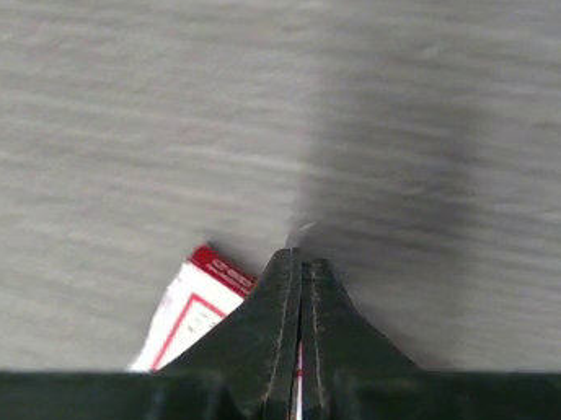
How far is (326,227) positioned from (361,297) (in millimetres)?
19

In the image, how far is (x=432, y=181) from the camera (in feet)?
0.452

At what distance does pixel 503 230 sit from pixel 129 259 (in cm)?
9.3

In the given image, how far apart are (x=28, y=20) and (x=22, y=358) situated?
0.096 meters

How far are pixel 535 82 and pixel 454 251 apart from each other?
40mm

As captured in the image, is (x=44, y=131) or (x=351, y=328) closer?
(x=351, y=328)

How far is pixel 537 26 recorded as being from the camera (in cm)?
12.3

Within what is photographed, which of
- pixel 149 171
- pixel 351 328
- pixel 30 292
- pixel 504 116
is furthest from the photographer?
pixel 30 292

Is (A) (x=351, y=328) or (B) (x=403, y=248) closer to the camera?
(A) (x=351, y=328)

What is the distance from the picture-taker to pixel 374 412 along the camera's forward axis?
34 millimetres

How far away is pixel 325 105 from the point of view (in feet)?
0.463

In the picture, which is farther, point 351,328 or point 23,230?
point 23,230

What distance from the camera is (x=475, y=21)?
0.127 m

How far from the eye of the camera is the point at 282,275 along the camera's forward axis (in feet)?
0.424

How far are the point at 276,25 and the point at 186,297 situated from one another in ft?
0.224

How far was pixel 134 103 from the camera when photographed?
0.513ft

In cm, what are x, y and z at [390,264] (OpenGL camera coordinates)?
(2.5, -1.2, -14.6)

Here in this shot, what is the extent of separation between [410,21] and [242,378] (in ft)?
0.279

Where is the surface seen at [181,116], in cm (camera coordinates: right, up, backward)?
(-2.3, 2.2, -15.3)

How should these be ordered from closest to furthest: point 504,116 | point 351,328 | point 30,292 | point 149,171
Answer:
point 351,328, point 504,116, point 149,171, point 30,292

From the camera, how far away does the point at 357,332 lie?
9.6cm

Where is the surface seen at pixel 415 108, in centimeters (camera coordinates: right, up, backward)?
(2.9, 2.2, -13.5)

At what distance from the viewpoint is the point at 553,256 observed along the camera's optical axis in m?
0.133
